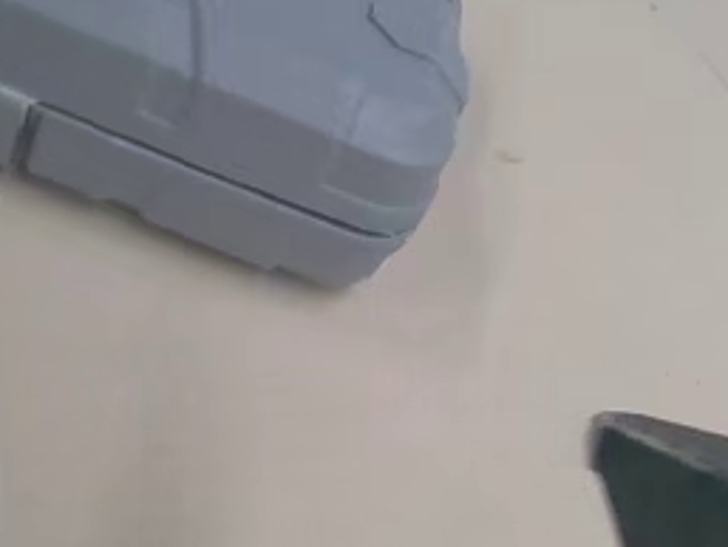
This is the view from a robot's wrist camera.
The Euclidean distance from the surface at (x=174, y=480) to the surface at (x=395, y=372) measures 5.4 cm.
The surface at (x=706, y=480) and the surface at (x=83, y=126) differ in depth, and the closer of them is the surface at (x=706, y=480).
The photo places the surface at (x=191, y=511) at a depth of 17.7 cm.
